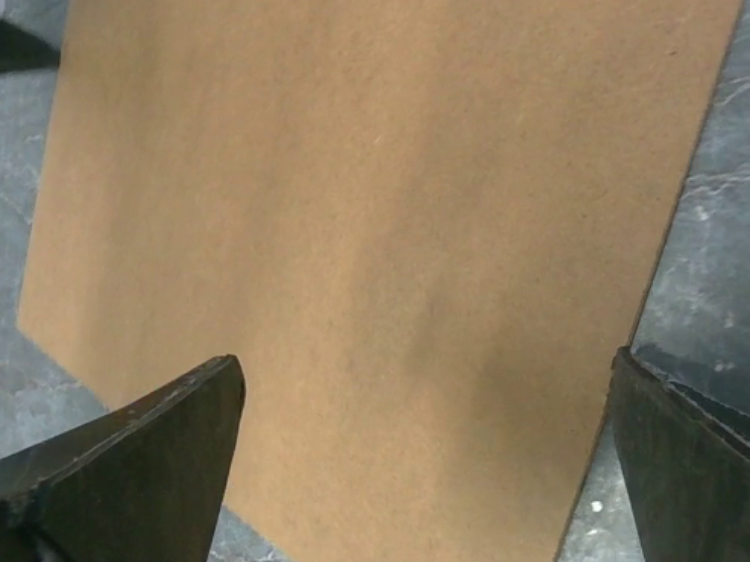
Would a move to the left bring the gripper in line with the brown backing board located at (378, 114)? Reply YES or NO.
YES
How much reach is still needed along the approach axis to get level with the brown backing board, in cm? Tell me briefly.
Close to 8.3 centimetres.
